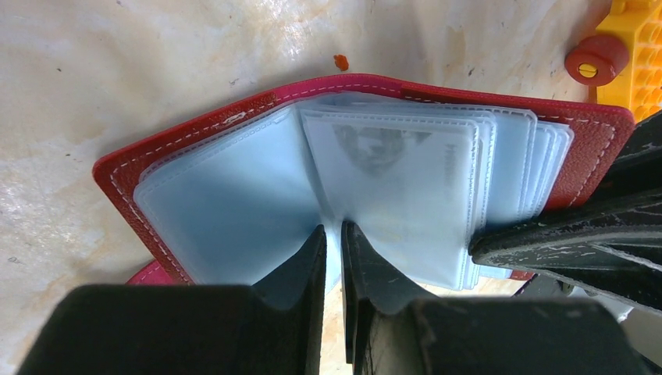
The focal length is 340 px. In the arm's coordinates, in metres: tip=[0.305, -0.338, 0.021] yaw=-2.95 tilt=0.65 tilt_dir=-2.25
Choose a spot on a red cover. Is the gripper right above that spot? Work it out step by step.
Red cover: at (600, 124)
Where the gripper would land: (336, 231)
Offset right in the image ≈ 0.043 m
Offset up in the image ≈ 0.059 m
Image right, in the arm's axes = (cos(yaw), sin(yaw)) = (cos(-2.95), sin(-2.95)) = (-0.982, -0.190)
Image up, in the arm's axes = (-sin(yaw), cos(yaw)) = (0.190, -0.982)
Move = offset right × image right + offset up × image up = 0.043 × (-0.982, -0.190) + 0.059 × (0.190, -0.982) = (-0.031, -0.066) m
Goal = tip + move = (0.305, -0.338) + (-0.031, -0.066) = (0.274, -0.404) m
Distance to move = √((-0.031)² + (-0.066)²) = 0.073 m
Lined up (within 0.02 m)? 0.073 ≥ 0.02, so no
